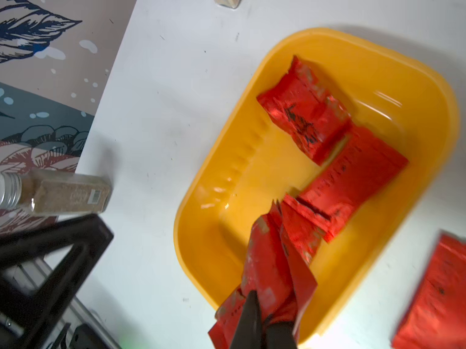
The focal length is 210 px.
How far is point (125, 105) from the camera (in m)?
0.346
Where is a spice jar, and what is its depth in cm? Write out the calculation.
Location: (47, 192)
Edges: (49, 170), (49, 215)
Size in pixels = 215 - 170 = 45 px
Real size ≈ 5.7 cm
Distance from the camera = focal length × real size / size in pixels = 210 × 5.7 / 45 = 26.6 cm
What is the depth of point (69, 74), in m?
0.365
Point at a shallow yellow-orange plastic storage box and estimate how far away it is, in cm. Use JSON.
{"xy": [398, 97], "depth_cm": 18.1}
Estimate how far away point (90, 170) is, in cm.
36.1
